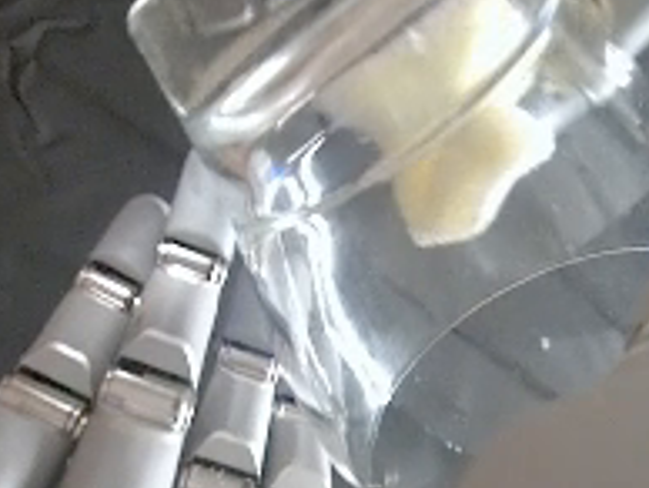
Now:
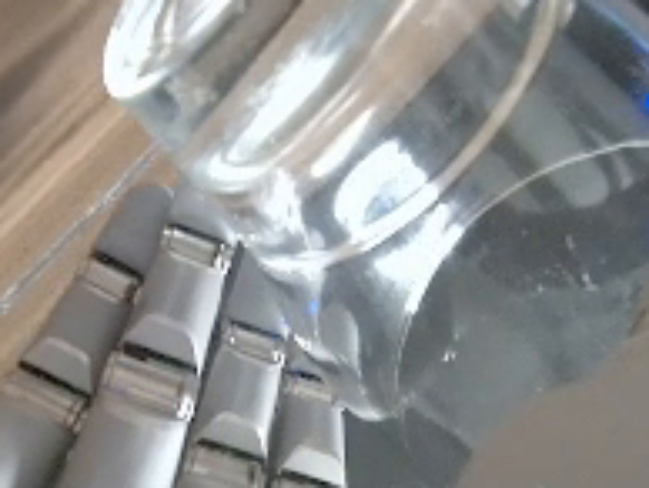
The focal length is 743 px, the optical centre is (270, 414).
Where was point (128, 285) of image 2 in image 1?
moved
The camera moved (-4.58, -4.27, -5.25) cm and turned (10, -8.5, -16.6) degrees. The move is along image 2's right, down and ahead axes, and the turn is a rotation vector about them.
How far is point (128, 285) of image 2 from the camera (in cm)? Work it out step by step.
Match in image 1: it moved, so can't triangulate
Depth by eye ~ 13.5 cm
